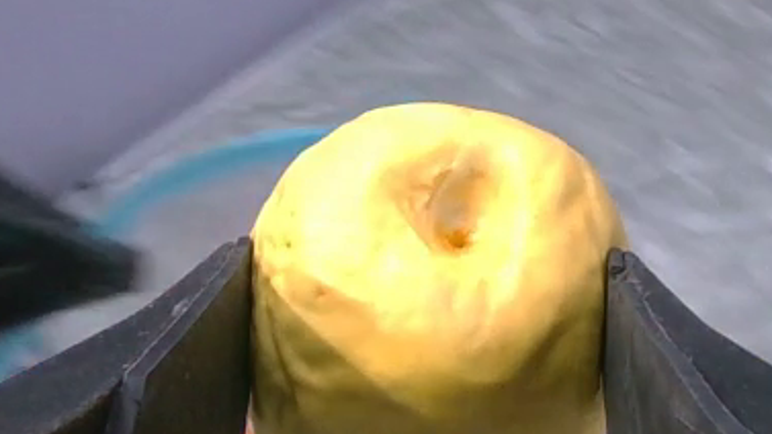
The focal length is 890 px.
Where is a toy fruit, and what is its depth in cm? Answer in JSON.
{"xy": [437, 228], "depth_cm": 13.2}
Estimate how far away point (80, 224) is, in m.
0.318
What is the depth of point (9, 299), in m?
0.304
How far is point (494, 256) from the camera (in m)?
0.127
